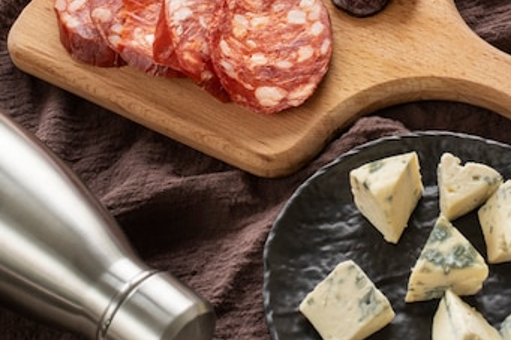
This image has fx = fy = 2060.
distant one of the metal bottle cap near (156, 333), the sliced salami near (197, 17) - the sliced salami
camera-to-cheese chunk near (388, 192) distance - 99.1 cm
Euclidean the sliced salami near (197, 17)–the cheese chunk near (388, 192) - 15.4 cm
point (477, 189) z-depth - 99.9 cm
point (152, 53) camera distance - 108.8 cm
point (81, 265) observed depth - 95.2 cm
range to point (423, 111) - 109.3 cm
